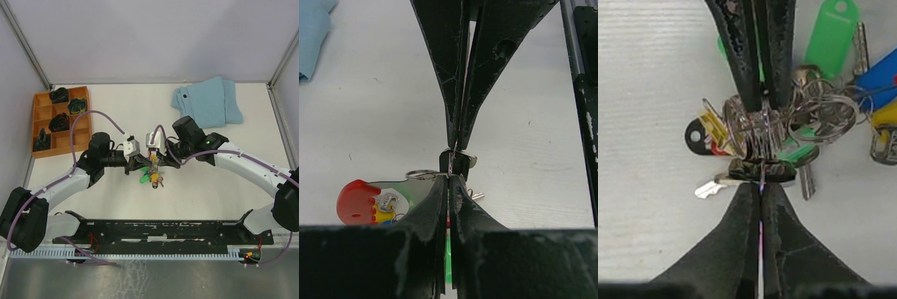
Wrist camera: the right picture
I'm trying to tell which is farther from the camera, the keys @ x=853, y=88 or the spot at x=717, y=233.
The keys @ x=853, y=88.
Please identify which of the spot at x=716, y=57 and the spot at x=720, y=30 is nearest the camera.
The spot at x=720, y=30.
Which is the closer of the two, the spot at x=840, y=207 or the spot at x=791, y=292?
The spot at x=791, y=292.
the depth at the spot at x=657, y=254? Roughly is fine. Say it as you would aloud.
Two hundred ninety-four millimetres.
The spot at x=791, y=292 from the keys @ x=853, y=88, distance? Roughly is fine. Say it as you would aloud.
Two hundred eighteen millimetres.
